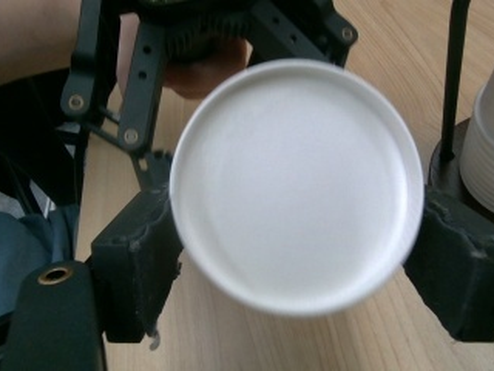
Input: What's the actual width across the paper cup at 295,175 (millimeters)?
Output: 58 millimeters
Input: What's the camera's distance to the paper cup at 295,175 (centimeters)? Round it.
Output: 8 centimeters
